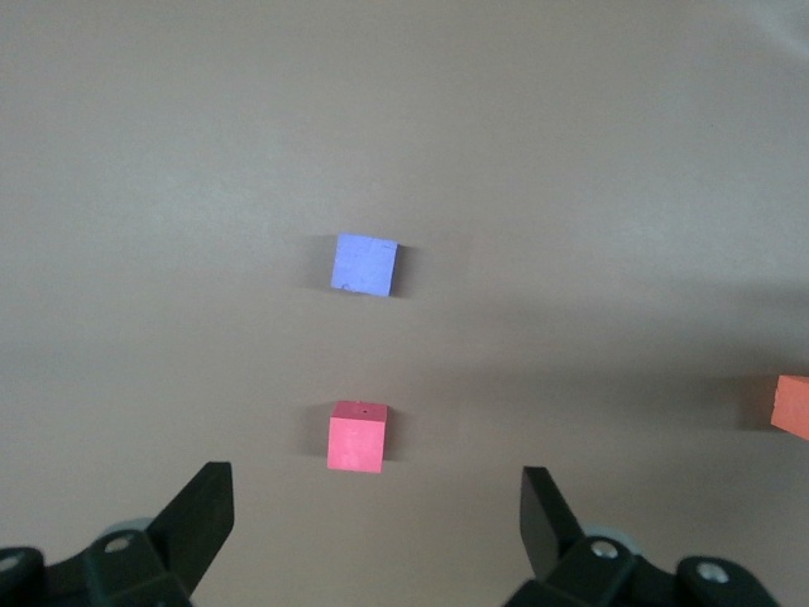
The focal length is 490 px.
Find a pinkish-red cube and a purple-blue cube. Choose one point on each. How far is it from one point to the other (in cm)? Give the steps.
Pinkish-red cube: pixel (358, 423), depth ~ 53.0 cm
Purple-blue cube: pixel (363, 262), depth ~ 51.1 cm
Gap in the image plane ~ 17.2 cm
Depth gap = 53.0 - 51.1 = 1.9 cm
Straight-line distance = sqrt(gap in the image plane**2 + depth gap**2) = sqrt(17.2**2 + 1.9**2) = 17.3 cm
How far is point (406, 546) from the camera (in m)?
0.610
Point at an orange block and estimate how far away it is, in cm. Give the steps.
Position in the image: (790, 416)
Edges: (790, 376), (790, 431)
Span in pixels = 431 - 376 = 55 px
True span ~ 6.5 cm
Depth = focal length * true span / span in pixels = 490 * 6.5 / 55 = 57.9 cm
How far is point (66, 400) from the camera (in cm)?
58.2
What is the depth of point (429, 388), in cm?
58.7
